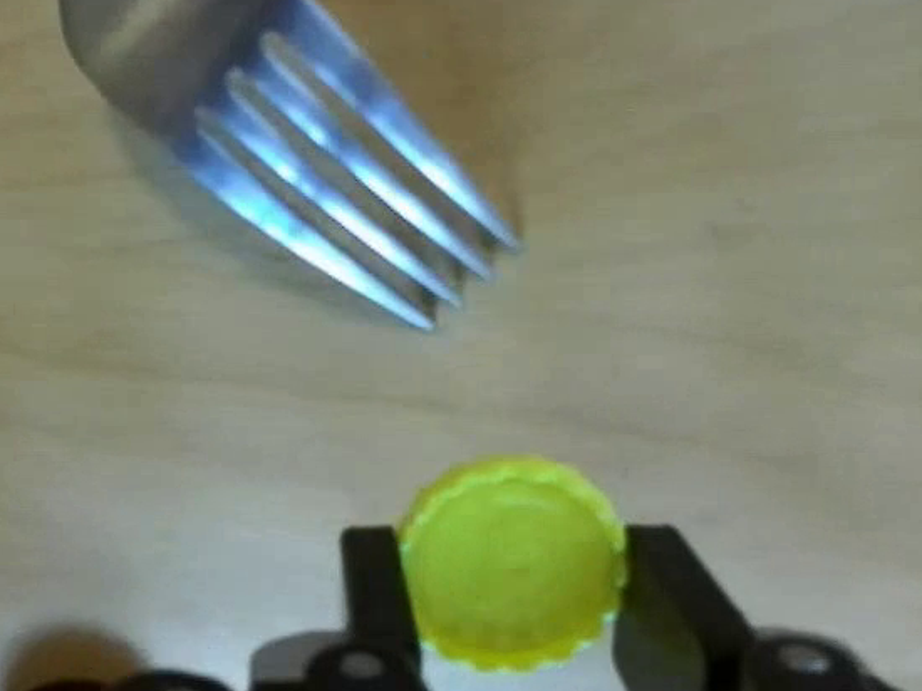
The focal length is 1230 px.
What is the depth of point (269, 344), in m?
0.20
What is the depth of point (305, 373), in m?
0.20
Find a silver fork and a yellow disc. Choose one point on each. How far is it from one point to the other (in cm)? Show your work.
Silver fork: at (217, 56), depth ≈ 15.9 cm
Yellow disc: at (508, 529), depth ≈ 15.4 cm
Offset in the image plane ≈ 7.1 cm
Depth offset = 15.9 - 15.4 = 0.5 cm
Straight-line distance = sqrt(offset in the image plane^2 + depth offset^2) = sqrt(7.1^2 + 0.5^2) = 7.1 cm
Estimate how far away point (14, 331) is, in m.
0.20
